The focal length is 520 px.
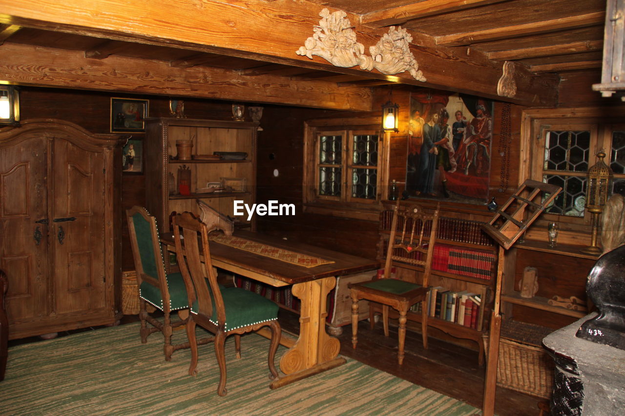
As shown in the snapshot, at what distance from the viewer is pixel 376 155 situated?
521cm

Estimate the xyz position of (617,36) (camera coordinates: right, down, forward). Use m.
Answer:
(0.92, -0.51, 1.56)

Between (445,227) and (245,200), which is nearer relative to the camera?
(445,227)

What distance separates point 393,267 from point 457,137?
1358mm

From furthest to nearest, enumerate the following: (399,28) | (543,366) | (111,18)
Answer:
(543,366), (399,28), (111,18)

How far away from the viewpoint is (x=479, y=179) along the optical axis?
4359mm

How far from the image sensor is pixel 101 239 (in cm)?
460

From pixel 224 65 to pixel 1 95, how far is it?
170 cm

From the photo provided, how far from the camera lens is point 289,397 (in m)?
3.47

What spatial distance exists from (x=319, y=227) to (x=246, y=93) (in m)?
1.90

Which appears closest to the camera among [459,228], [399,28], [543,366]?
[399,28]

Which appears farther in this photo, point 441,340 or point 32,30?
point 441,340

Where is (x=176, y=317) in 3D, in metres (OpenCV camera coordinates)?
(-1.29, 1.04, 4.95)

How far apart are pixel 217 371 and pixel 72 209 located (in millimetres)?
1901

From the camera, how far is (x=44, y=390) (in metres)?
3.48

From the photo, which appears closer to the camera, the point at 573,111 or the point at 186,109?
the point at 573,111

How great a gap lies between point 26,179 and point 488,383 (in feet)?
12.4

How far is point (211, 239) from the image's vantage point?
465 centimetres

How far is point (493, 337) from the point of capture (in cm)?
283

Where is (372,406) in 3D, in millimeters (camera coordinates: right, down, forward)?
(386, 1283, 3361)

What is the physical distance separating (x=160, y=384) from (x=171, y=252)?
1.84 meters

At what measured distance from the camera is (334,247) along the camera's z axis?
5.55 m

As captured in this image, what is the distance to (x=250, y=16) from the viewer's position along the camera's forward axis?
219cm
